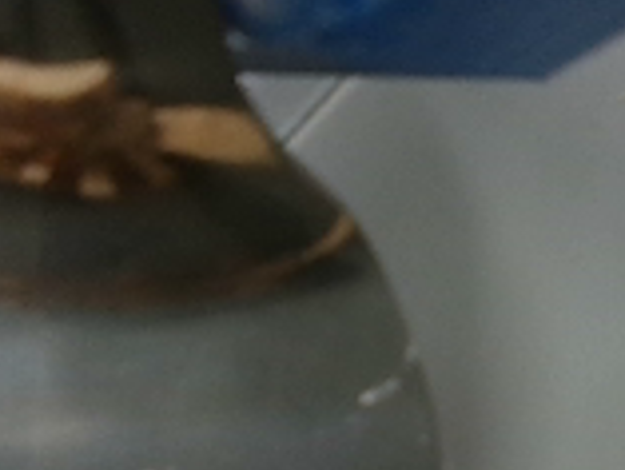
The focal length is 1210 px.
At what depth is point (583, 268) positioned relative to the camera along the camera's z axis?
0.445 ft

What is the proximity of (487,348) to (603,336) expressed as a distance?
0.044ft

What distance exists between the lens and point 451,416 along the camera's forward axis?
135mm

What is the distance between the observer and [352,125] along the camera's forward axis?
13.4 centimetres

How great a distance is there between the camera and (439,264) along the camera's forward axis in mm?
135

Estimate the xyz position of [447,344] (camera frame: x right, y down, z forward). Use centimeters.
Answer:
(1.5, 1.2, 13.5)

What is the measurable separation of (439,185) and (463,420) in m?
0.027

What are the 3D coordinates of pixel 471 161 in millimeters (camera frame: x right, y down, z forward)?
(18, -8, 134)

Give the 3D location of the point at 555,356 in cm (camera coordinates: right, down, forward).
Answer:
(2.8, 1.4, 13.6)

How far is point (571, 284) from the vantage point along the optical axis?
0.136 m

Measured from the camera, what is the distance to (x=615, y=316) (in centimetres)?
13.6

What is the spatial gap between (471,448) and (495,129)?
3.6 centimetres

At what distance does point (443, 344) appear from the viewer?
135mm

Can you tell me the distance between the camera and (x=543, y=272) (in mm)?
135

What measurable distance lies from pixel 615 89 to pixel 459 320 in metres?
0.031

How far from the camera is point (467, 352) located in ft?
0.444
